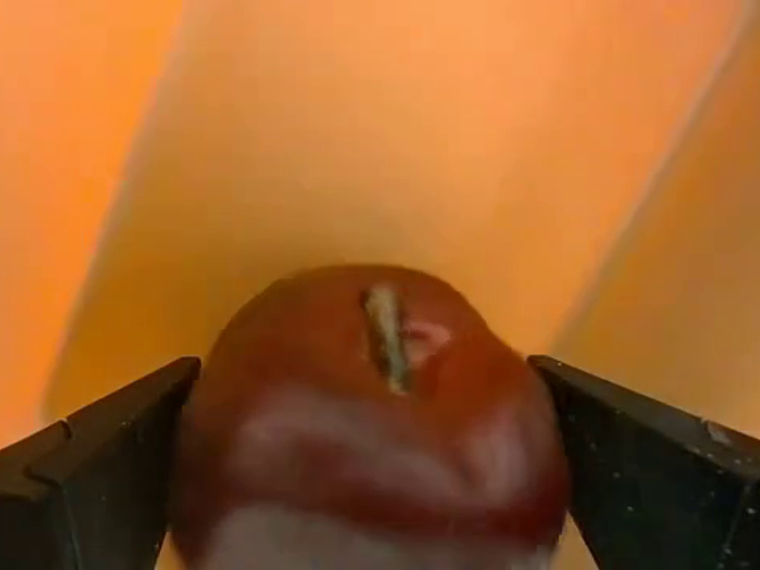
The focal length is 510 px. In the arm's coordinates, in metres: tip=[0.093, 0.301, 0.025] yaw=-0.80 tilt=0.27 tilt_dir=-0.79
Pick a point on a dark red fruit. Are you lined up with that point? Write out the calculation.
Dark red fruit: pixel (374, 420)
Going straight down, the gripper lands at: (359, 375)
Error right in the image ≈ -0.011 m, ignoring height (the point only appears right of the landing spot because of the viewpoint)
Error up in the image ≈ 0.013 m, ignoring height (the point only appears below the landing spot because of the viewpoint)
Image right, in the arm's axes = (cos(yaw), sin(yaw)) = (cos(-0.80), sin(-0.80)) = (0.697, -0.717)
Image up, in the arm's axes = (-sin(yaw), cos(yaw)) = (0.717, 0.697)
Move = error right * image right + error up * image up = -0.011 * (0.697, -0.717) + 0.013 * (0.717, 0.697) = (0.002, 0.017) m
Target = tip + move = (0.093, 0.301) + (0.002, 0.017) = (0.095, 0.318) m
Length of the move = sqrt(0.002^2 + 0.017^2) = 0.017 m
Lined up (within 0.02 m)? 0.017 < 0.02, so yes
